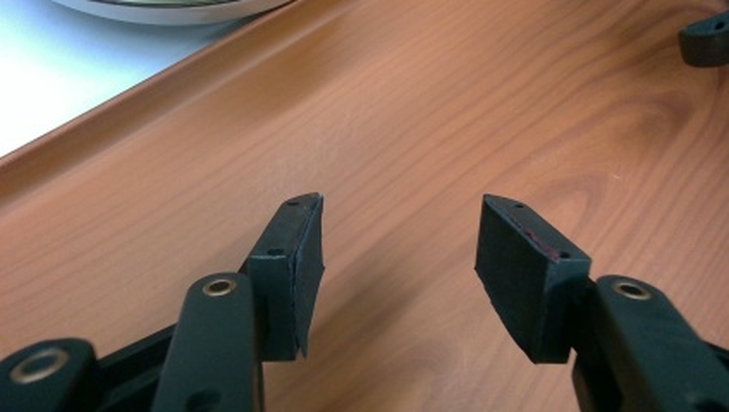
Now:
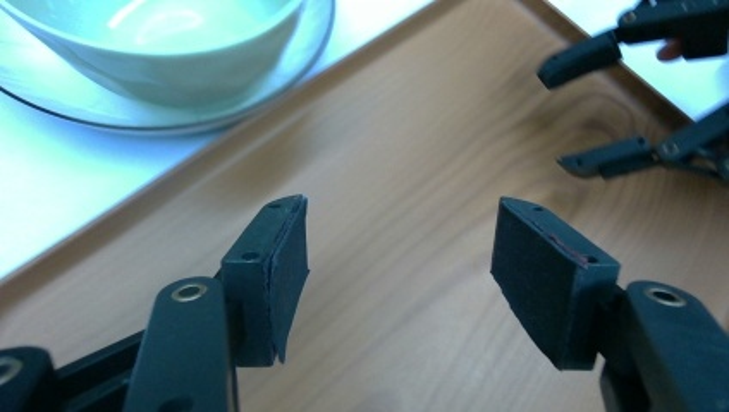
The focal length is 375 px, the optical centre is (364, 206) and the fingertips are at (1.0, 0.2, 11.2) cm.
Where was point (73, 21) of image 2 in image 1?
out of view
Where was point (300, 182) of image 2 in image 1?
[324, 96]
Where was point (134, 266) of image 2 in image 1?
[130, 180]
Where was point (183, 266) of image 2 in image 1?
[185, 183]
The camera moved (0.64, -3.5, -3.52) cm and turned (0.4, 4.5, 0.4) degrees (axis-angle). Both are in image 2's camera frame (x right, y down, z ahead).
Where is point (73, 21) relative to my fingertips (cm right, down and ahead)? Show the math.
Same point in image 1: out of view, so can't triangulate
Estimated depth ≈ 18.7 cm
Right of the camera ≈ -14.7 cm
Down from the camera ≈ -9.4 cm
Offset = (right, down, depth) - fingertips = (-14.7, -9.4, 18.7) - (1.0, 0.2, 11.2) = (-15.7, -9.6, 7.5) cm
Would closing now pinch that exact spot? no
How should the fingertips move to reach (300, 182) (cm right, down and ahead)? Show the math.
Same point in image 1: (324, 96)
Lens distortion: small
With the camera's turn undone = (324, 96) rotated by (-0.4, -4.5, -0.4) degrees = (293, 98)
Disparity in y = 98 - 182 = -84 px
Pixels from centre = 98 - 206 = -108 px
Depth = (focal length * move down - pixels from centre * move ahead) / disparity = (375 * (-3.5) - (-108) * (-3.52)) / (-84) = (-1312.5 - 380.16) / (-84) = -1692.66 / (-84) = 20.2 cm
Right of the camera = (x - centre x) * depth / focal length = (300 - 364) * 20.2 / 375 = -3.4 cm
Down from the camera = (y - centre y) * depth / focal length = (182 - 206) * 20.2 / 375 = -1.3 cm
Offset = (right, down, depth) - fingertips = (-3.4, -1.3, 20.2) - (1.0, 0.2, 11.2) = (-4.4, -1.5, 9.0) cm
Would closing now pinch that exact spot? no
